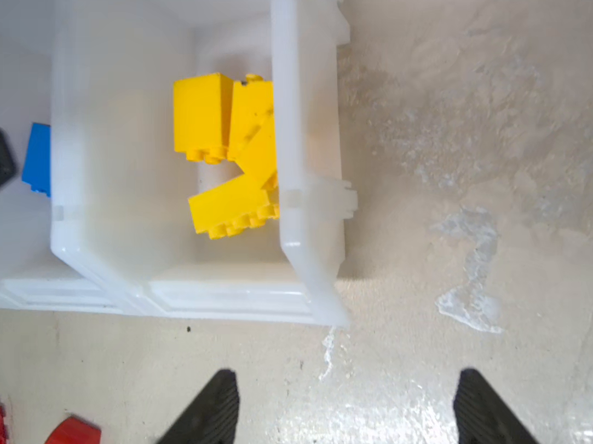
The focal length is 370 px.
In image coordinates, the gripper lies on the following side of the small blue plastic brick at 37,156: right.
Best lateral move for the gripper to line up with the yellow brick at 205,92: left.
